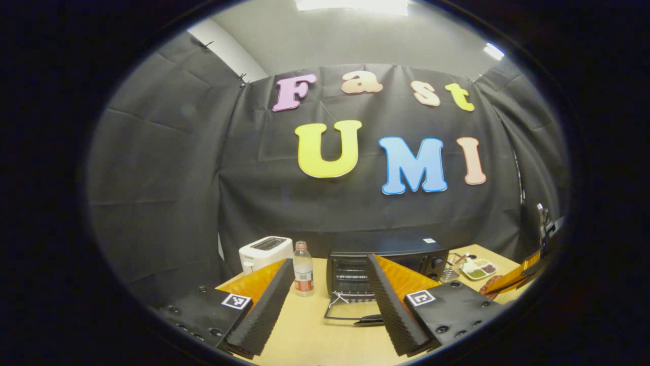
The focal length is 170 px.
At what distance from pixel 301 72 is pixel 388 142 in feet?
3.136

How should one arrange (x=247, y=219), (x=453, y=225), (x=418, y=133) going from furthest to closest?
(x=247, y=219) → (x=418, y=133) → (x=453, y=225)

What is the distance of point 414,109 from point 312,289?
1132mm

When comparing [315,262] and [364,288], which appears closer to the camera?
[364,288]

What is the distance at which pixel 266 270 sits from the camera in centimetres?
11.3

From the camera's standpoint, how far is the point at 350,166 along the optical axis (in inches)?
30.41

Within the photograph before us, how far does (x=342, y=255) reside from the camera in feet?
1.323

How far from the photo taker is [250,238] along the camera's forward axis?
2.749 feet

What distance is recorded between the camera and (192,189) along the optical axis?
24.61 inches

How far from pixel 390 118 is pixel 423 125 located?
0.205 m

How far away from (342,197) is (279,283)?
69.2 centimetres

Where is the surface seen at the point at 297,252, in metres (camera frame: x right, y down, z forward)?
(-0.083, 0.223, 0.438)

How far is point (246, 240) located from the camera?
0.835 metres

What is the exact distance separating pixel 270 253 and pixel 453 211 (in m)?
0.882

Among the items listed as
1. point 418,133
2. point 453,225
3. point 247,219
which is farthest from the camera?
point 247,219

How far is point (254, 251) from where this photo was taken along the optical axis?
467mm

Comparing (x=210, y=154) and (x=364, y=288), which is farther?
(x=210, y=154)

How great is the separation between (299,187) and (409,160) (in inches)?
22.94

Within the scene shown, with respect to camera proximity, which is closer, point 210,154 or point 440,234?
point 440,234

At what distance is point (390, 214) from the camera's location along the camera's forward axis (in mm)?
727

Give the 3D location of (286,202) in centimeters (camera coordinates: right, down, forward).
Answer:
(-20.3, 9.3, 81.7)

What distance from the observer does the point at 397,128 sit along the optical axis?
2.538 ft

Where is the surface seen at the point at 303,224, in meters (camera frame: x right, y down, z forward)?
(-0.112, 0.223, 0.796)
